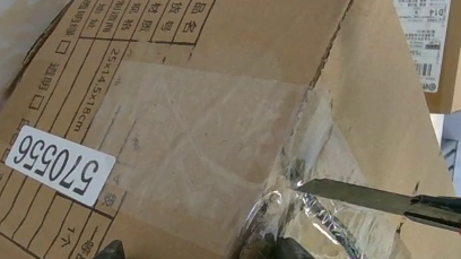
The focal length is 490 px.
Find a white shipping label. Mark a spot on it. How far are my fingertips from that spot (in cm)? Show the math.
Where the fingertips would meet: pixel (203, 250), depth ≈ 14.9 cm
White shipping label: pixel (63, 164), depth ≈ 18.8 cm
Forward = object depth - fingertip depth = 18.8 - 14.9 = 3.9 cm
Right of the fingertips ≈ -5.4 cm
Down from the fingertips ≈ -2.8 cm
Total distance = sqrt(forward^2 + right^2 + down^2) = sqrt(3.9^2 + (-5.4)^2 + (-2.8)^2) = 7.2 cm
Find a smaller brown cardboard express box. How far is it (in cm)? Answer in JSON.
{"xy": [180, 59], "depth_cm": 17.2}
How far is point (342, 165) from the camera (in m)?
0.162
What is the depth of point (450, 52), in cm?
48.2
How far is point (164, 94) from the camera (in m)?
0.170
